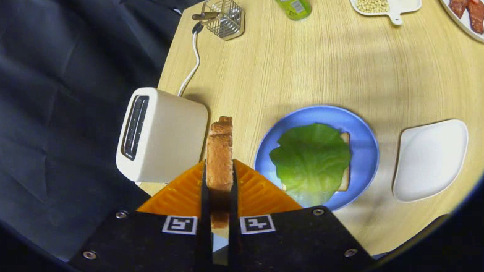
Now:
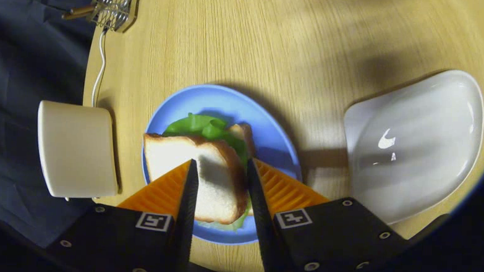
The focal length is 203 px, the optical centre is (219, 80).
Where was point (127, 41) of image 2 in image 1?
[233, 49]
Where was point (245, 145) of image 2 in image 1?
[349, 147]
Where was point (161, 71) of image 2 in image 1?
[277, 86]
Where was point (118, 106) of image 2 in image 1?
[217, 105]
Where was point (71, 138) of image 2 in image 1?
[175, 127]
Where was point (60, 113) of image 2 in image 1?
[170, 101]
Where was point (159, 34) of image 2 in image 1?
[275, 55]
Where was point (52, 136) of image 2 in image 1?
[159, 123]
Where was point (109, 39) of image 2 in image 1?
[202, 40]
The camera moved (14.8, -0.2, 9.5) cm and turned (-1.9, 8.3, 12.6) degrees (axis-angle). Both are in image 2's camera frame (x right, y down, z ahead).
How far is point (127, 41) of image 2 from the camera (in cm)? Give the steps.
Same point in image 1: (233, 49)
Lens distortion: too large to triangulate
Depth: about 41.9 cm
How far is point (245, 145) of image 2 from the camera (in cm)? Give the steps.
Same point in image 1: (349, 147)
Lens distortion: too large to triangulate
Depth: about 17.0 cm
